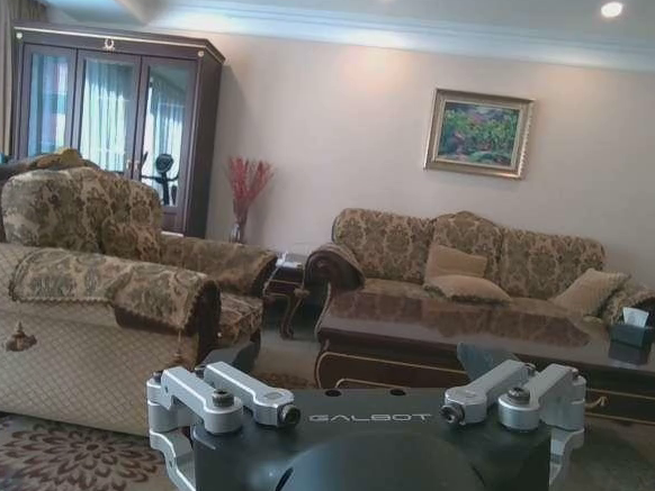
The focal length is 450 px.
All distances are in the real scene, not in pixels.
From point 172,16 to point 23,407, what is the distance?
3345 mm

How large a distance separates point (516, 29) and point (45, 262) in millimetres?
3619

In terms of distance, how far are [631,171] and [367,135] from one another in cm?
214.9

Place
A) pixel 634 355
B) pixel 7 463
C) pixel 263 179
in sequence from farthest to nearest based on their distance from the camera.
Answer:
pixel 263 179, pixel 634 355, pixel 7 463

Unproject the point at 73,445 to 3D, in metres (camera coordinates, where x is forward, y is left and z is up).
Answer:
(1.570, 0.903, -0.714)

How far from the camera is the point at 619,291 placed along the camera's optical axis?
2.808 meters

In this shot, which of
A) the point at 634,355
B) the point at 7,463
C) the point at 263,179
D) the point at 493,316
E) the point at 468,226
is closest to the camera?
the point at 7,463

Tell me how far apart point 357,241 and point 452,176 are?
98.9 centimetres

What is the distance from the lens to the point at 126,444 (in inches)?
63.67

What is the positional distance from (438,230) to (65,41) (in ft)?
10.588

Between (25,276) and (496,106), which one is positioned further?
(496,106)

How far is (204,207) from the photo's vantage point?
12.405 ft

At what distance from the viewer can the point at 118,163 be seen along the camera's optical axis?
3.492 m

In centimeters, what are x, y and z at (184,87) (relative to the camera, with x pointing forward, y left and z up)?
(341.2, 109.6, 121.5)

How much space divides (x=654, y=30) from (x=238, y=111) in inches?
127.82

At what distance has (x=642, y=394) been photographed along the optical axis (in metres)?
1.578

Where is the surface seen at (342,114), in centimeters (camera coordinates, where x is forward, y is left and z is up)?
(370.2, -13.0, 109.5)

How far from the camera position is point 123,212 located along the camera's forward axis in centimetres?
207.3

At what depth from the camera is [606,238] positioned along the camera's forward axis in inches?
140.59

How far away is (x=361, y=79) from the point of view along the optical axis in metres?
3.668

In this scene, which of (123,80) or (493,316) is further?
(123,80)

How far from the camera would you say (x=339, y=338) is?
1.645 meters

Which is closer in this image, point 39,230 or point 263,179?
point 39,230
